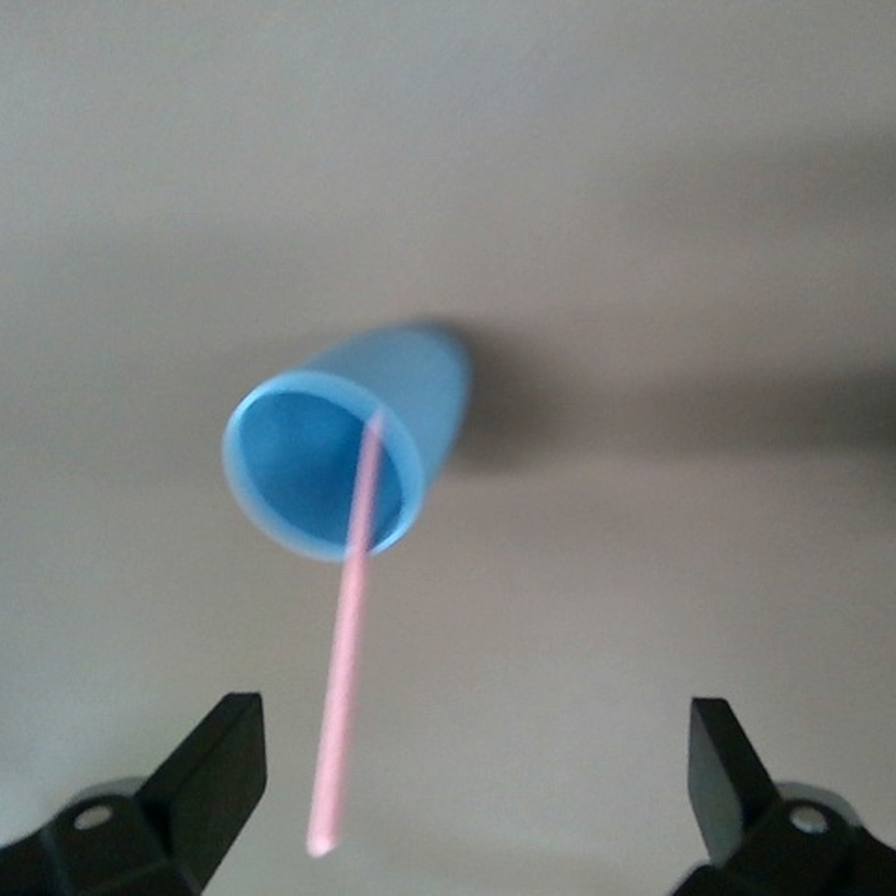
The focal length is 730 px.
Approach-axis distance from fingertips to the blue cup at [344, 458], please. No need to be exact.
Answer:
146 mm
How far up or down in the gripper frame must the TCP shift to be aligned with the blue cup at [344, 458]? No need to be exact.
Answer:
40 mm up
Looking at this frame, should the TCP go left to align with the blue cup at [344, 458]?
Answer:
yes
